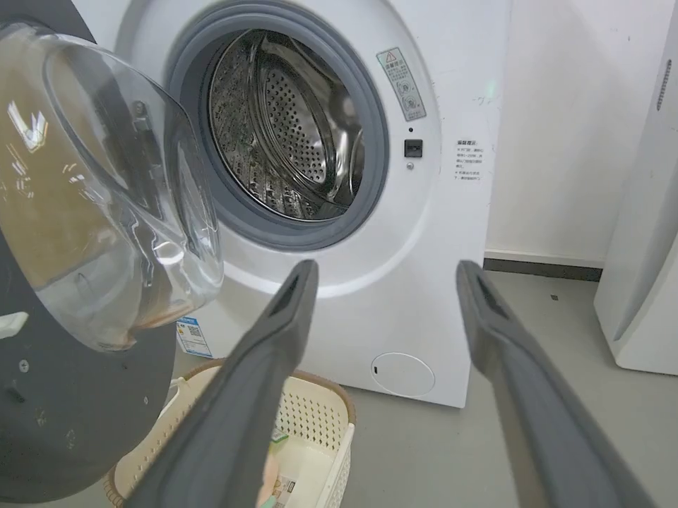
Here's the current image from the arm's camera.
In camera coordinates, the point at x=474, y=173 has a depth of 38.5 cm.
The straight-line distance between the point at x=463, y=157 and the point at x=616, y=392 is 57.7 cm.
The estimated depth of the point at x=424, y=277 from the camera is 48.0 cm.
The vector from the point at x=474, y=173 to the point at x=416, y=440 has a length of 46.1 cm.
Measured from the camera, the point at x=371, y=140 is 42.7 cm away.
The straight-line distance between the point at x=371, y=140 and the point at x=424, y=277 is 19.9 cm.
The nearer to the camera, of the point at x=463, y=157 and the point at x=616, y=392, is the point at x=463, y=157.
